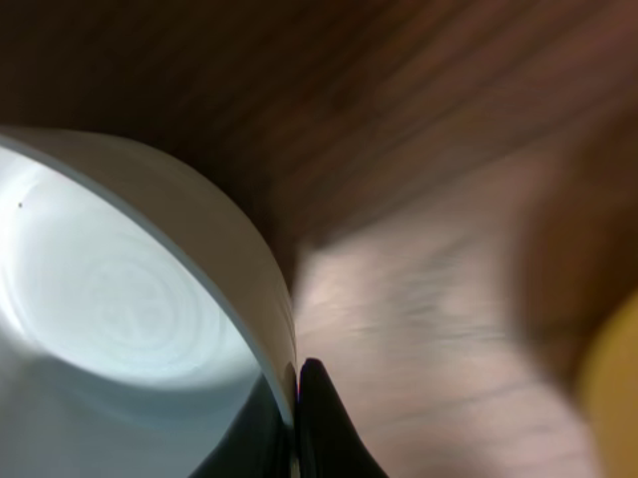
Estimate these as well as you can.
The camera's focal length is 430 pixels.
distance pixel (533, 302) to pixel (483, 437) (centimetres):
5.4
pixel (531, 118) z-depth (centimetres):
10.4
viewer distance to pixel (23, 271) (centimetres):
12.5
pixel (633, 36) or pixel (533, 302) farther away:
pixel (533, 302)
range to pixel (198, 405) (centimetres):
13.7
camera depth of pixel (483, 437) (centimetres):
14.8
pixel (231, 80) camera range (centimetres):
10.3
